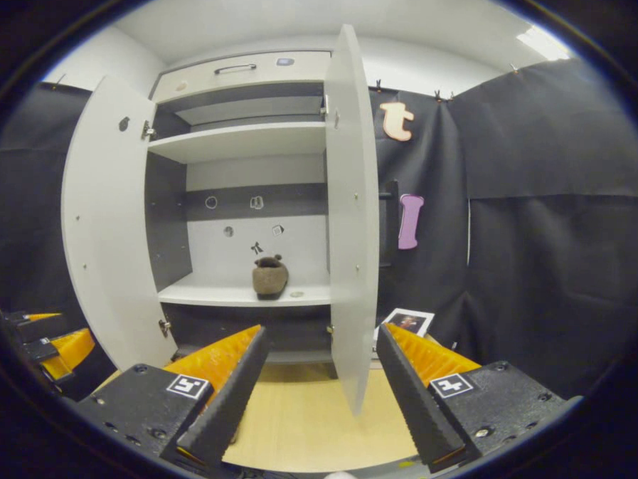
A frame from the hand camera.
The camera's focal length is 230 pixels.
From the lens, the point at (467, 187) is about 956 millimetres away.
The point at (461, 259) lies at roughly 1012 millimetres from the camera.
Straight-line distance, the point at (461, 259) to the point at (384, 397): 874 millimetres.
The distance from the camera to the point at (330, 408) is 431 millimetres.
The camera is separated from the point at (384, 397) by 461 millimetres.
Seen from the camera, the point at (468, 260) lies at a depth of 1020 millimetres.
